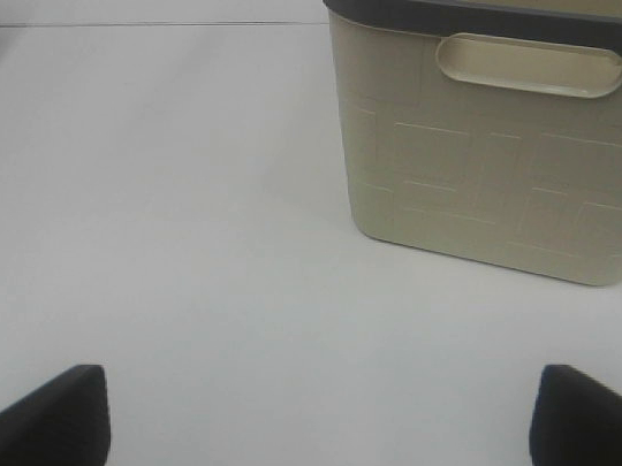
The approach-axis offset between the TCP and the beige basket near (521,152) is 24 centimetres.
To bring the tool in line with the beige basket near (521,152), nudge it right.
